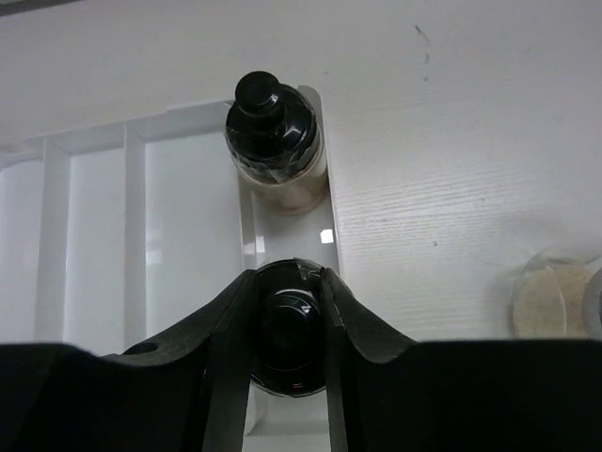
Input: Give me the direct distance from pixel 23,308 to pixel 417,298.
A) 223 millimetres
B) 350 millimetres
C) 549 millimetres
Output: B
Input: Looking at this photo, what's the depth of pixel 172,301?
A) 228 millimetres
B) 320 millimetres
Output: B
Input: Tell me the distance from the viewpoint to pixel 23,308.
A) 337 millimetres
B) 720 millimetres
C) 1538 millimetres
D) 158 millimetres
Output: A
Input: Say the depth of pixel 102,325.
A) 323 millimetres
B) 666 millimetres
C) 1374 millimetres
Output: A
